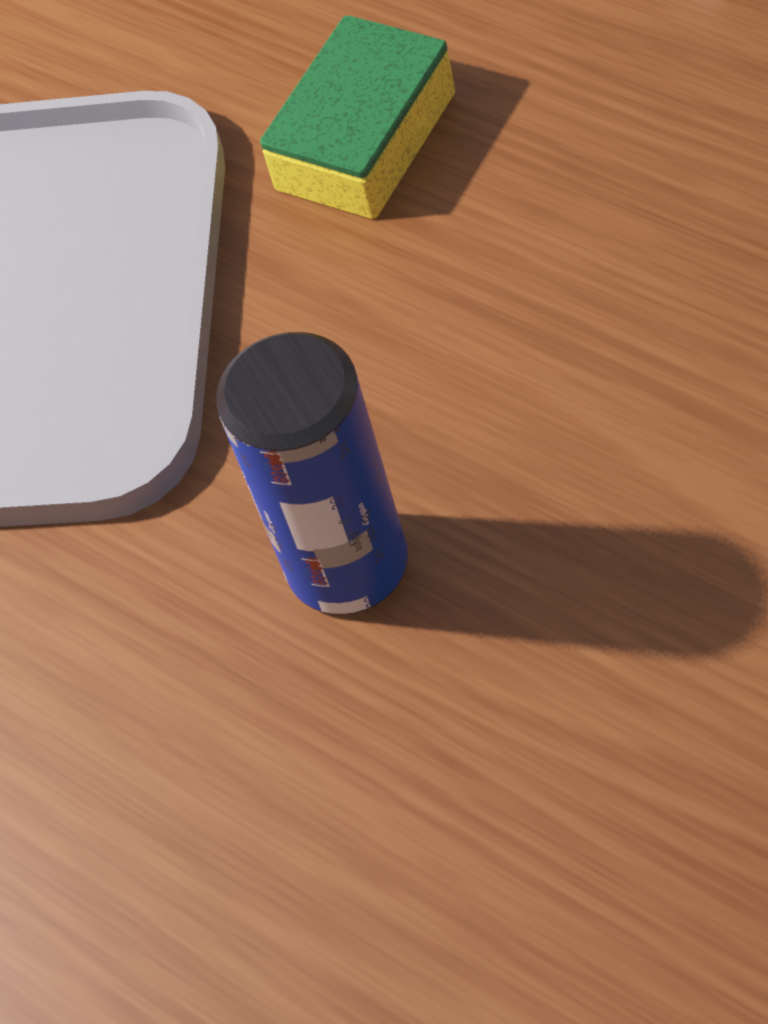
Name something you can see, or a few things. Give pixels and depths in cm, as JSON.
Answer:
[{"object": "sponge", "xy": [359, 116], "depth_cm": 89.9}]

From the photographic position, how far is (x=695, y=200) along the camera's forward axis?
887 millimetres

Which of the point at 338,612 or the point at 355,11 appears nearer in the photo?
the point at 338,612

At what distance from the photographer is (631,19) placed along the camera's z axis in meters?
0.953

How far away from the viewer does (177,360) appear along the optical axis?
0.882m

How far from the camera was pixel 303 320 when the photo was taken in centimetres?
88.7

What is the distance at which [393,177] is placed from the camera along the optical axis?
91.2cm

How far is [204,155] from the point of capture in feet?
3.107

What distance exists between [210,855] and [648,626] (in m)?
0.198

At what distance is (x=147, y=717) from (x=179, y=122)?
0.329 meters

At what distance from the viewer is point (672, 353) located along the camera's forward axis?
0.844 metres

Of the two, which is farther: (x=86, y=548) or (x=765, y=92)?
(x=765, y=92)

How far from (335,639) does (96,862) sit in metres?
0.133

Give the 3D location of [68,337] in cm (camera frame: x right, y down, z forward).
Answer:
(-14.9, -8.2, 90.0)

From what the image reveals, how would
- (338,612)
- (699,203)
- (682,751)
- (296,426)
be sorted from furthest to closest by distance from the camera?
1. (699,203)
2. (338,612)
3. (682,751)
4. (296,426)

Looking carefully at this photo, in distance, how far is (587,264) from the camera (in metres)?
0.877

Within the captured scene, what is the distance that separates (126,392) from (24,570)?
98 mm

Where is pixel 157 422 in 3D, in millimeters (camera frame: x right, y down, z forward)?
(-103, -41, 865)
